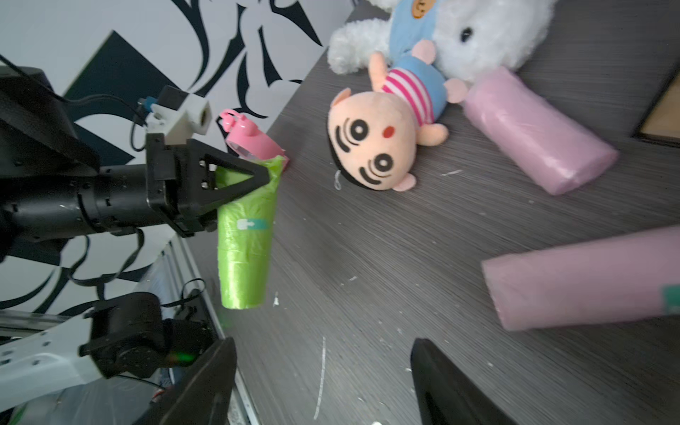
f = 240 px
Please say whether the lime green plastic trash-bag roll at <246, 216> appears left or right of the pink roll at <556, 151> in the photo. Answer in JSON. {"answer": "left"}
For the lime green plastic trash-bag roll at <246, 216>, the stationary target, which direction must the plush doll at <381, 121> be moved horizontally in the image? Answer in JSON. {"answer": "left"}
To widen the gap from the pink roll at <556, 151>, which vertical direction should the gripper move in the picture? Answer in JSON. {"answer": "down"}
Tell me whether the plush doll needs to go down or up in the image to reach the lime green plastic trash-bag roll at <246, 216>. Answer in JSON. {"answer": "down"}
